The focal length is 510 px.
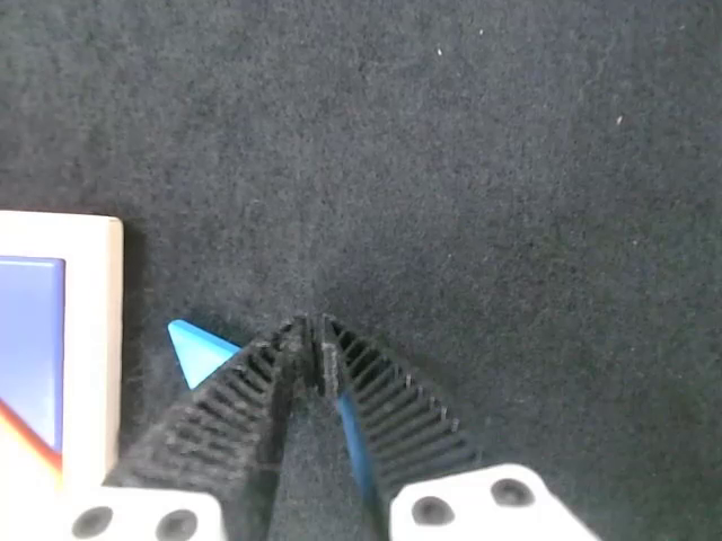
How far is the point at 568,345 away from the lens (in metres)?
0.132

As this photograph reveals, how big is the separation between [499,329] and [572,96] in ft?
0.200

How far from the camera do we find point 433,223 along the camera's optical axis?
0.425 ft

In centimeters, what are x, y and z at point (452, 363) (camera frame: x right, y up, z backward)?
(2.5, -2.6, -13.2)

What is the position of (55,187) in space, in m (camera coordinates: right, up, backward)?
(-0.074, 0.019, -0.128)

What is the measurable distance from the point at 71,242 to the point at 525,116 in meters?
0.115

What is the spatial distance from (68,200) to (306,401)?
7.8 centimetres

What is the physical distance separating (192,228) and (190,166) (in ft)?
0.051

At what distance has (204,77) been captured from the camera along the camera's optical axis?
12.6 centimetres

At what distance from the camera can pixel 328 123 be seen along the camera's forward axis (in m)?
0.127

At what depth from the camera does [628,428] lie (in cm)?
13.4

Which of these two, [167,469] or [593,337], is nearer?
[167,469]

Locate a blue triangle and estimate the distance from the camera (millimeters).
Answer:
(197, 353), 124 millimeters

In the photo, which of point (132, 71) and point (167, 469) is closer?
point (167, 469)

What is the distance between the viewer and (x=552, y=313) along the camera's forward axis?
0.432 feet

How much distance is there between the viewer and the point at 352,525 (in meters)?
0.136

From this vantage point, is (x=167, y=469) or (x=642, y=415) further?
(x=642, y=415)

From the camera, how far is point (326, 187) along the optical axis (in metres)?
0.128
